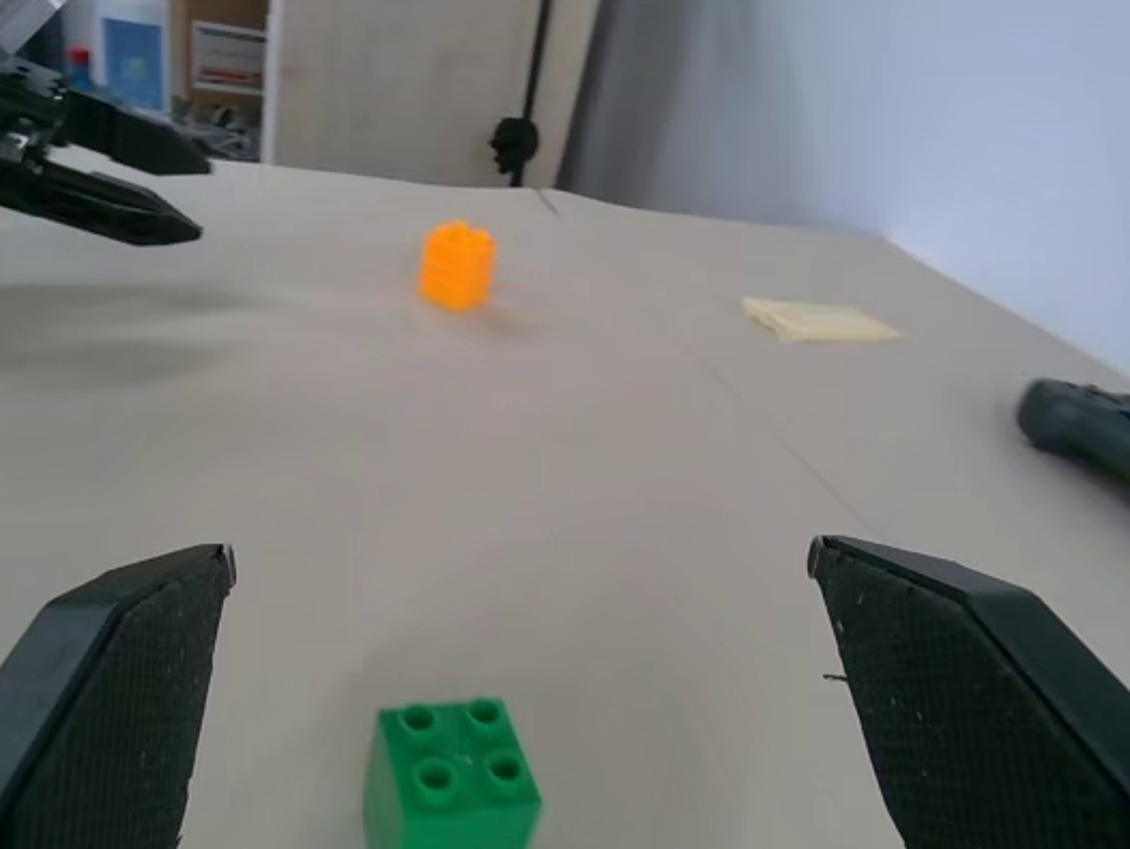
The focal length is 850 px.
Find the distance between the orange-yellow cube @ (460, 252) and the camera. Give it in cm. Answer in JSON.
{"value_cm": 47.8}
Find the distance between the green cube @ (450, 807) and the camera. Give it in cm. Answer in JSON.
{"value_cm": 17.6}
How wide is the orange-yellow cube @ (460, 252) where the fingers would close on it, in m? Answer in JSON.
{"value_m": 0.040}
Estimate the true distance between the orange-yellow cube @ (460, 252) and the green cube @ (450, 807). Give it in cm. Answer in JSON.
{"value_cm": 36.3}
